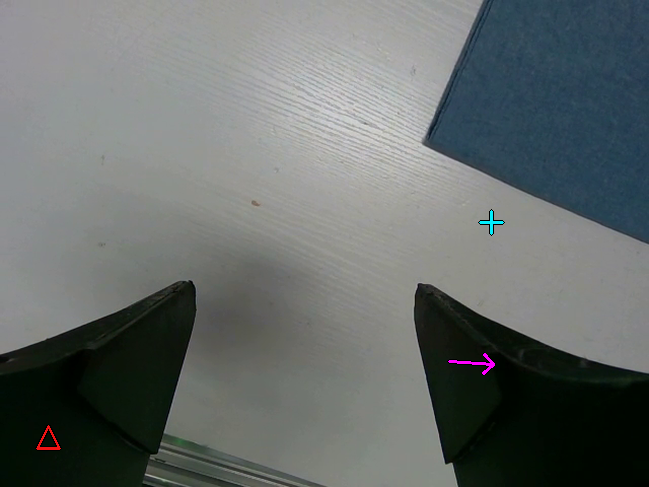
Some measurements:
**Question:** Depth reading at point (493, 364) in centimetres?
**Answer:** About 8.1cm.

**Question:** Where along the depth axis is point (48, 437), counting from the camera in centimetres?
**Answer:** Depth: 7.1cm.

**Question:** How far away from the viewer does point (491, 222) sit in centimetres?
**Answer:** 31.4cm.

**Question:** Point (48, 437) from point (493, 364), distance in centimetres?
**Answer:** My estimate is 8.6cm.

